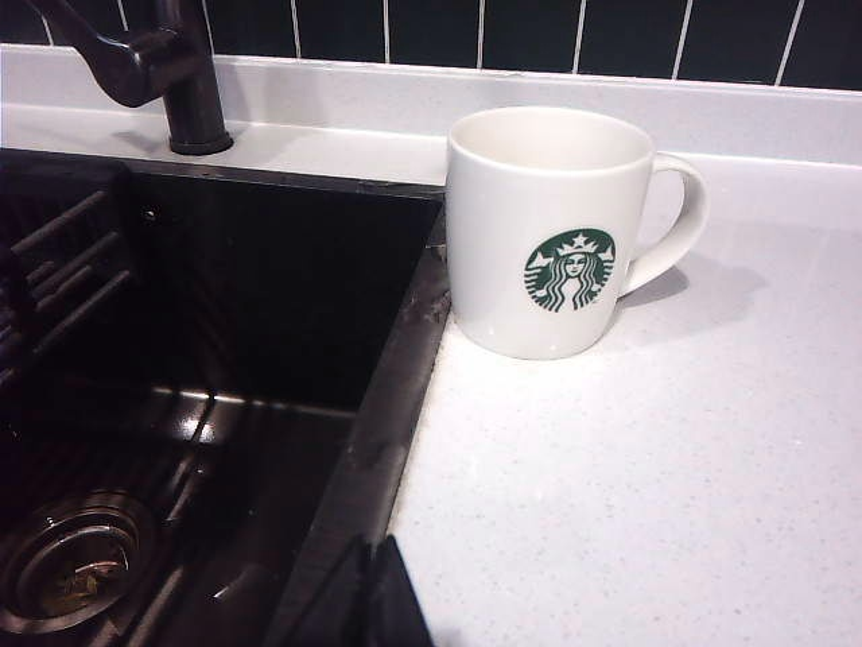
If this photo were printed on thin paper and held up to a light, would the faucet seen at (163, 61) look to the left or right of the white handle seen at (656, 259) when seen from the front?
left

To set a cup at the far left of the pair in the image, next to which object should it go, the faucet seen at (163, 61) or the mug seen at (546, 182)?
the faucet

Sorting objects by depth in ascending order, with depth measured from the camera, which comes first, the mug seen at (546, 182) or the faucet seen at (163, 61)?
the mug

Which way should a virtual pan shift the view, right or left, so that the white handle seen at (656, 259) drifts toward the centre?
right

